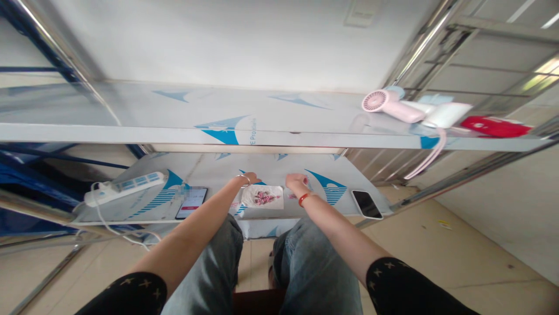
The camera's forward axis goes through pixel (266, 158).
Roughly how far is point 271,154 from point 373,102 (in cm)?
58.9

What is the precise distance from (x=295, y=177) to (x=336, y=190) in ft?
0.931

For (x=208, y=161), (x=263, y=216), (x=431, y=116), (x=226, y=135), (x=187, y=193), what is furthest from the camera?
(x=208, y=161)

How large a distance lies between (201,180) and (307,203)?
19.93 inches

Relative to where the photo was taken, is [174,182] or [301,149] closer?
[174,182]

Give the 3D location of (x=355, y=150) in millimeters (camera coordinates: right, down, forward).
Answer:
(584, -68, 920)

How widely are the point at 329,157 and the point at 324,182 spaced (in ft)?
0.948

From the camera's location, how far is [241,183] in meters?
0.390

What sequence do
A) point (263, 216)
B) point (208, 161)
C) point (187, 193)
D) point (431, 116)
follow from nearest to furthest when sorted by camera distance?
point (431, 116) < point (263, 216) < point (187, 193) < point (208, 161)

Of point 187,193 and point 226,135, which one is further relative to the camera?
point 187,193

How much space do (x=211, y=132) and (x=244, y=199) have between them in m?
0.462

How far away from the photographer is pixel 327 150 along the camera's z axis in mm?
909

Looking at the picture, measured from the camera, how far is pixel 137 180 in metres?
0.578

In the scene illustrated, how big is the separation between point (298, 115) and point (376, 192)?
0.618 meters

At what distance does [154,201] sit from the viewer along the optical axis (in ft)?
1.758

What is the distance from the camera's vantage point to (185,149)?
815 mm

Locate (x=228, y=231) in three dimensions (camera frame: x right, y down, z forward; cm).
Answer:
(-8.6, 21.8, 31.4)

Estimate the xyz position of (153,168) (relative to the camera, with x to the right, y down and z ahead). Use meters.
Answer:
(-0.561, 0.066, 0.690)

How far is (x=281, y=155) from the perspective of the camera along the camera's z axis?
0.860 m

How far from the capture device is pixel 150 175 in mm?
619

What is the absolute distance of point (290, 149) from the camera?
3.025 ft

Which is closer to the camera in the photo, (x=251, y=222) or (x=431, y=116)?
(x=431, y=116)

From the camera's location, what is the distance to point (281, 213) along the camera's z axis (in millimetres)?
530
